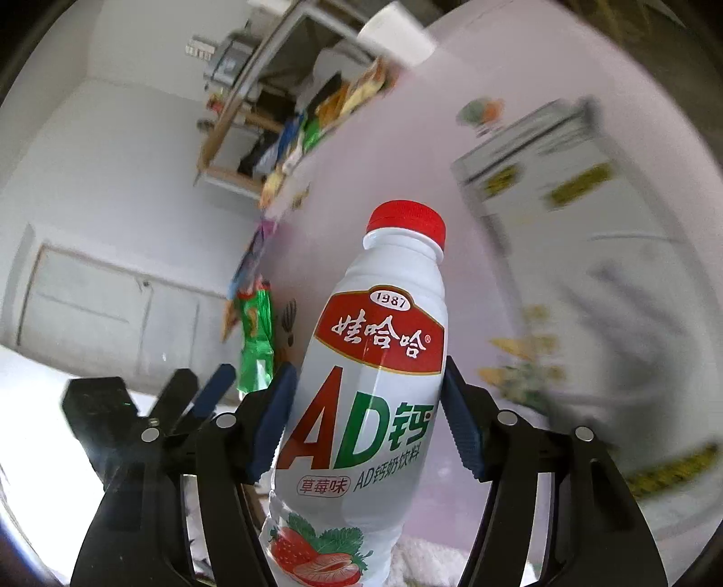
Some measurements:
<question>Where along the depth axis is the grey carton at column 565, row 217, counting from the camera? Answer in m. Just the number.</question>
<answer>0.103</answer>
<question>How far is the grey carton at column 565, row 217 to the spot at pixel column 180, row 210? Answer in m. Just the number.</question>
<answer>2.201</answer>
<question>The white milk-drink bottle at column 384, row 316 and the spot at pixel column 180, row 210: which is further from the camera?</question>
<answer>spot at pixel column 180, row 210</answer>
<question>Depth comparison between the spot at pixel column 381, row 425 and the spot at pixel column 467, row 505: which is farther?</question>
<answer>spot at pixel column 467, row 505</answer>
<question>What's the distance from my viewpoint to the spot at pixel column 269, row 81? Answer in m. Just the number.</question>
<answer>1.502</answer>
<question>the spot at pixel column 393, row 367 vs the spot at pixel column 247, row 444, which is further away</question>
<answer>spot at pixel column 393, row 367</answer>
<question>From this vantage point, how far off is the spot at pixel column 290, row 463? Answer in m. Just the number.</question>
<answer>0.079</answer>
